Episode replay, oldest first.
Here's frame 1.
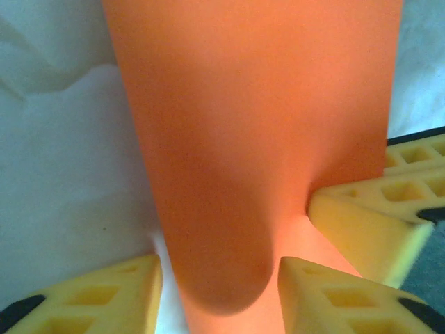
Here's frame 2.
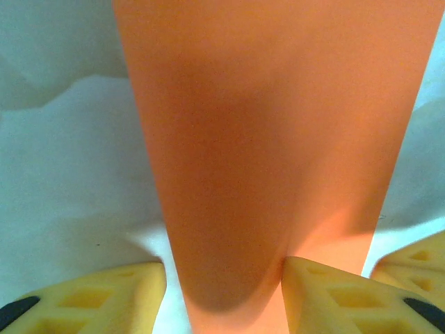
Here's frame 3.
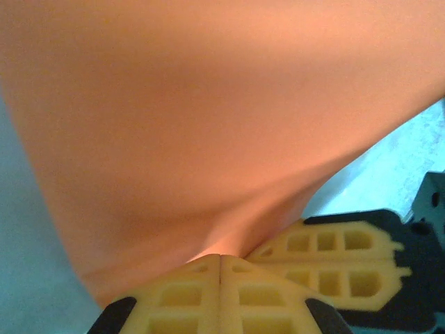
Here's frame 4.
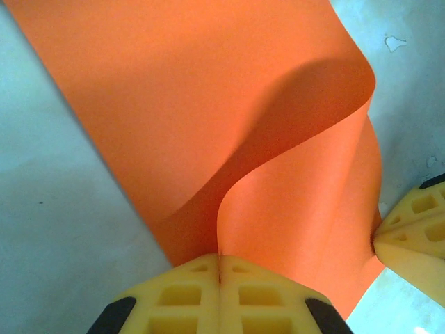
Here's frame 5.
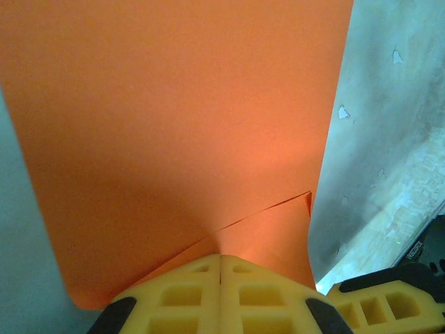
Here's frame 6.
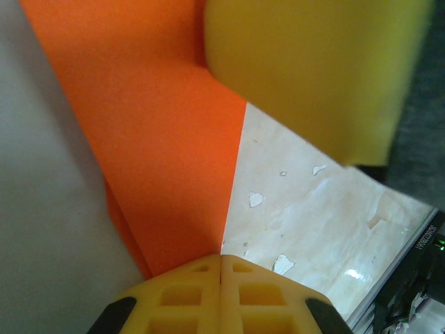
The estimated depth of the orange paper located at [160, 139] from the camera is 6 cm.
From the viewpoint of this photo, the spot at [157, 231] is 7 cm away.
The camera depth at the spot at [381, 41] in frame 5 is 12 cm.
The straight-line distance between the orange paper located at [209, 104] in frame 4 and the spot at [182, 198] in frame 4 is 3 cm.
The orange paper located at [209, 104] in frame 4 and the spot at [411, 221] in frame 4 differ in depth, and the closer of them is the orange paper located at [209, 104] in frame 4.
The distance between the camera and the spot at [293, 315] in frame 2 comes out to 8 cm.
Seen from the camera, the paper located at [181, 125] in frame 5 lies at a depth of 7 cm.
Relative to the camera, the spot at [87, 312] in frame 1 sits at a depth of 6 cm.
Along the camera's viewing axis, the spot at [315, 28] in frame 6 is 4 cm out.
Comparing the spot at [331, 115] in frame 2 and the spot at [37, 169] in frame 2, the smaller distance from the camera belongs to the spot at [37, 169] in frame 2.
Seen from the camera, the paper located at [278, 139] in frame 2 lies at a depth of 8 cm.
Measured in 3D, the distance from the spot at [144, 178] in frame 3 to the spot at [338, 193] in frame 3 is 14 cm.
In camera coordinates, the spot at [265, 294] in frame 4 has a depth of 7 cm.
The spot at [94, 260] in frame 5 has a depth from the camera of 6 cm.
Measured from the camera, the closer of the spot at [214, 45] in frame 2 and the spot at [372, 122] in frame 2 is the spot at [214, 45] in frame 2.
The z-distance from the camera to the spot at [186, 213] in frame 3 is 9 cm.
